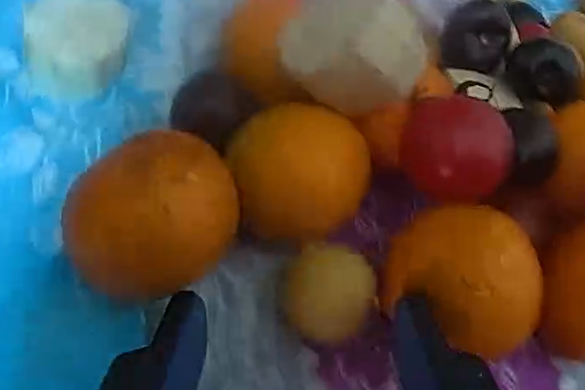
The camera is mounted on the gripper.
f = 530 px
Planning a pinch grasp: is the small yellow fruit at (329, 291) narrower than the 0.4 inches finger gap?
No.

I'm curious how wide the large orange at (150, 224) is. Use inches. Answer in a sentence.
The span of the large orange at (150, 224) from edge to edge is 1.6 inches.

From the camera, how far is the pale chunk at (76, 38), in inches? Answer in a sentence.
The range from the camera to the pale chunk at (76, 38) is 5.5 inches.

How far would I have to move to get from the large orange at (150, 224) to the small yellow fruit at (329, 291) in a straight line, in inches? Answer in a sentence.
Going straight from the large orange at (150, 224) to the small yellow fruit at (329, 291) covers 1.8 inches.

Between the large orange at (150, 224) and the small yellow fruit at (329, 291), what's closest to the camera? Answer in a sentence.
In the comparison between the large orange at (150, 224) and the small yellow fruit at (329, 291), the closer to the camera is the large orange.

